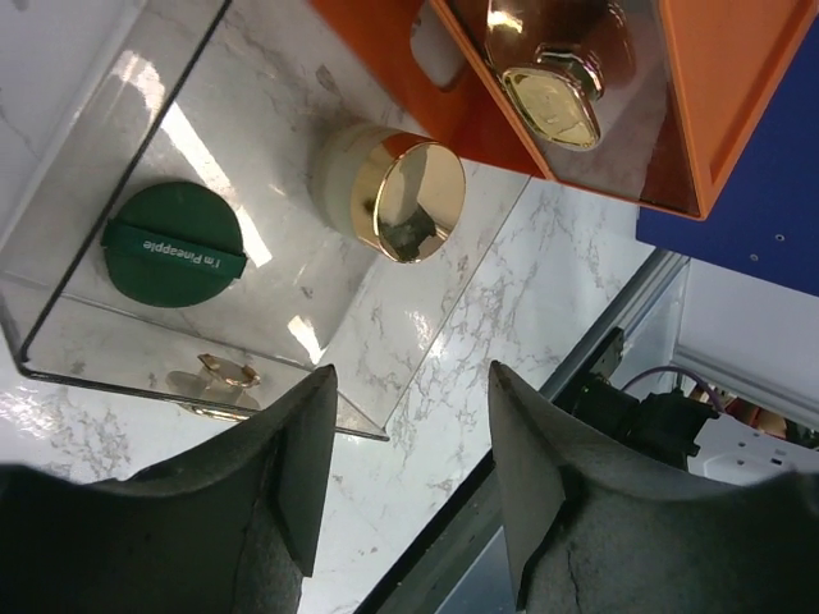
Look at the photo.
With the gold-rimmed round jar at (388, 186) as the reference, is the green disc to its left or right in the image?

left

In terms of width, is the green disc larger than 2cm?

yes

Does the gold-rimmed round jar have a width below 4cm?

no

